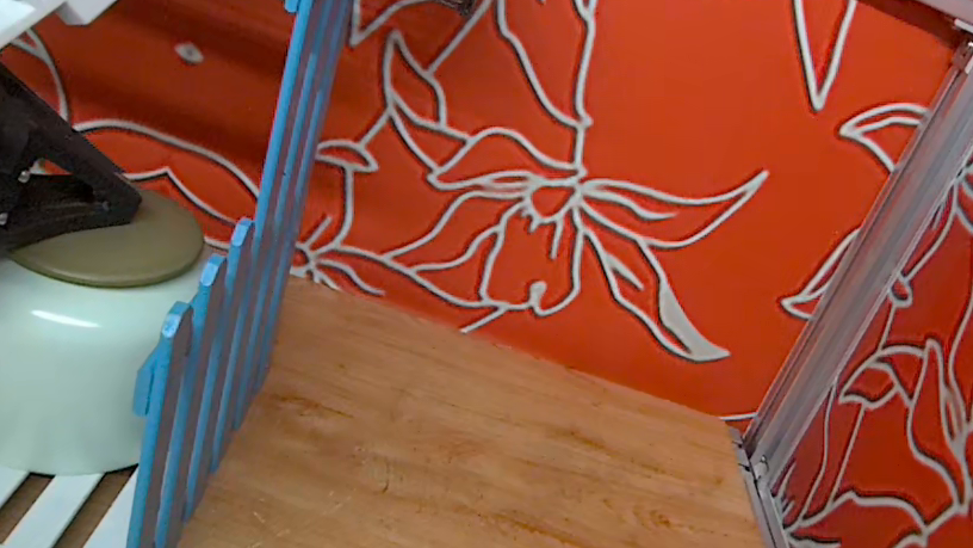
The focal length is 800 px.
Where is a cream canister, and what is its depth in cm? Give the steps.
Location: (51, 370)
Endpoints: (8, 466), (90, 229)
Size in the image = sqrt((90 - 8)^2 + (466 - 229)^2) = 251 px
Physical size: about 12.1 cm
Distance = focal length * physical size / size in the image = 800 * 12.1 / 251 = 38.6 cm
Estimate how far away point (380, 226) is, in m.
0.691
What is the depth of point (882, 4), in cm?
61.5
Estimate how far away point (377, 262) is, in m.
0.705
